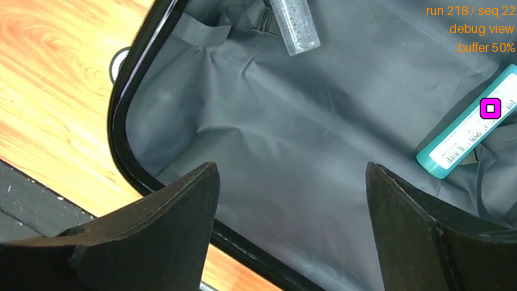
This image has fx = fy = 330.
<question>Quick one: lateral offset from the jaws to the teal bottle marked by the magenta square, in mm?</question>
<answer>right by 198</answer>
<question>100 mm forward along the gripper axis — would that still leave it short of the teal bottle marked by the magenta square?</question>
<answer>yes</answer>
